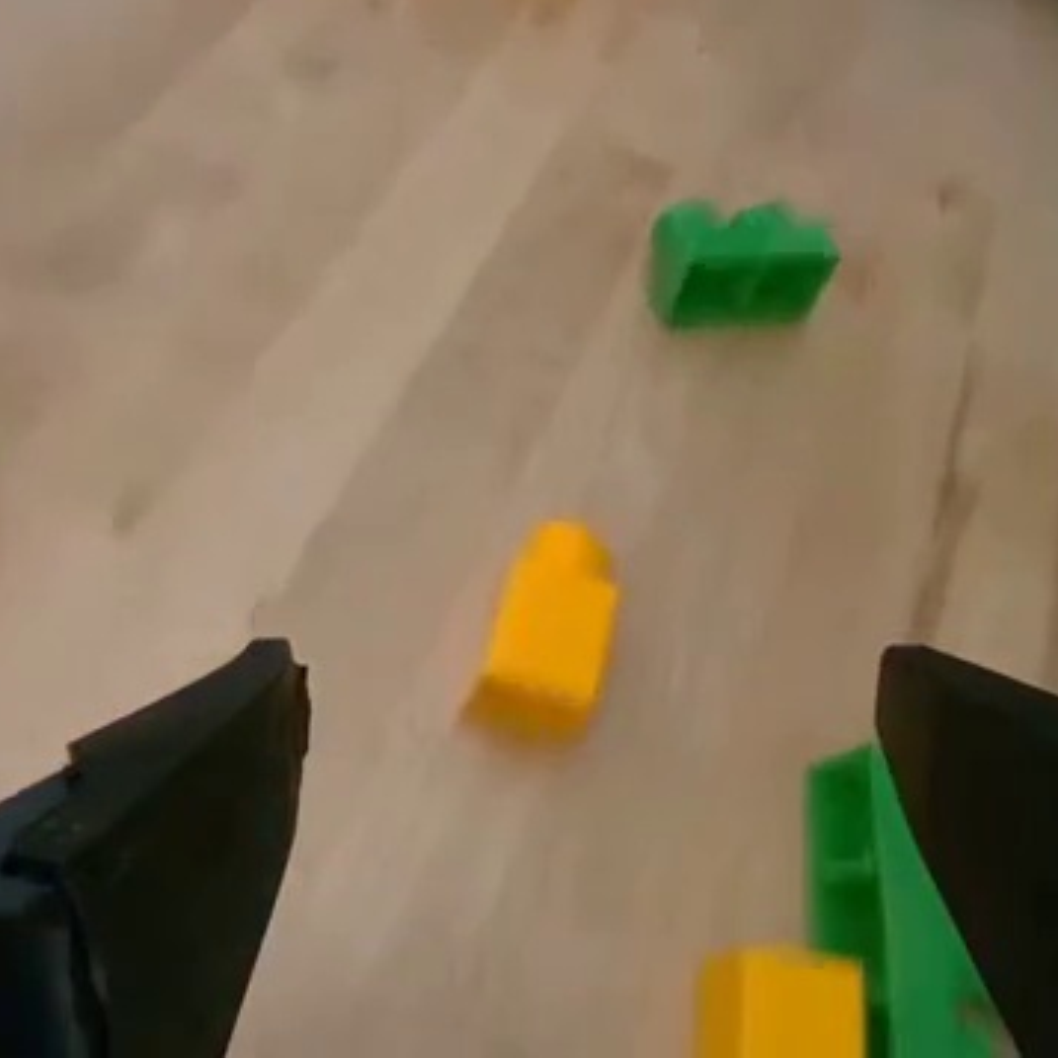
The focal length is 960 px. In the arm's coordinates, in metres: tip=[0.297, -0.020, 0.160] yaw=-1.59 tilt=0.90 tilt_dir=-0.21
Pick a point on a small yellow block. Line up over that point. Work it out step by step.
Small yellow block: at (777, 994)
Where the gripper would land: (396, 924)
Error right in the image ≈ 0.089 m
Error up in the image ≈ -0.018 m
Image right, in the arm's axes = (cos(yaw), sin(yaw)) = (cos(-1.59), sin(-1.59)) = (-0.019, -1.000)
Image up, in the arm's axes = (-sin(yaw), cos(yaw)) = (1.000, -0.019)
Move = error right × image right + error up × image up = 0.089 × (-0.019, -1.000) + (-0.018) × (1.000, -0.019) = (-0.020, -0.089) m
Target = tip + move = (0.297, -0.020) + (-0.020, -0.089) = (0.277, -0.109) m
Length of the move = √((-0.020)² + (-0.089)²) = 0.091 m
Lined up already (within 0.02 m)? 0.091 ≥ 0.02, so no
